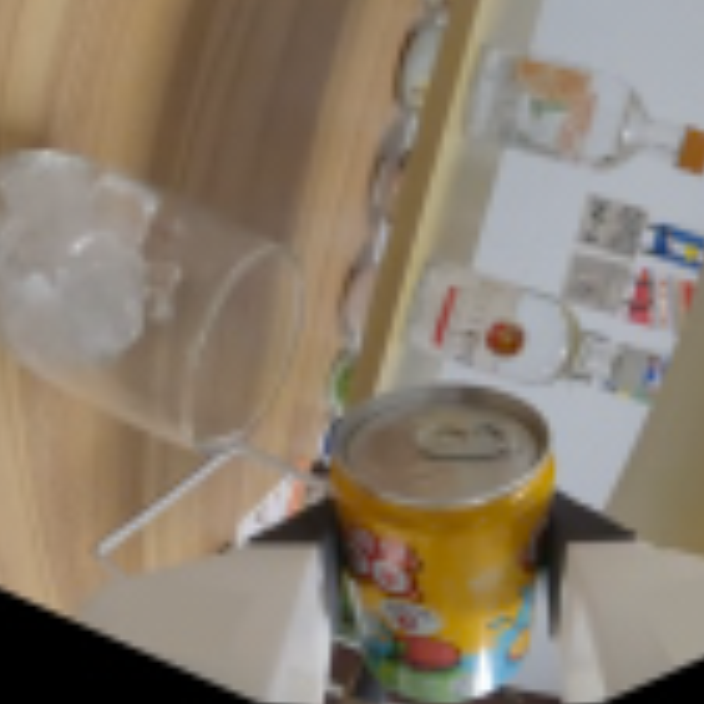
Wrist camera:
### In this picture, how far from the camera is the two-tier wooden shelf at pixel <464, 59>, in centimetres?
The camera is 16.0cm from the two-tier wooden shelf at pixel <464, 59>.

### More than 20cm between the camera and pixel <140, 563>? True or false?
True.

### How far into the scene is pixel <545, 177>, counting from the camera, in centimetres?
The camera is 179.1cm from pixel <545, 177>.

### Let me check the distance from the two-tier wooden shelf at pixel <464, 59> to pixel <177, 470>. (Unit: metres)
Best guess: 0.362m.

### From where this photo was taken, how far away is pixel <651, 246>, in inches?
Pixel <651, 246> sits about 68.3in away.

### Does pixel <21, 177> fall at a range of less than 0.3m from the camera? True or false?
True.

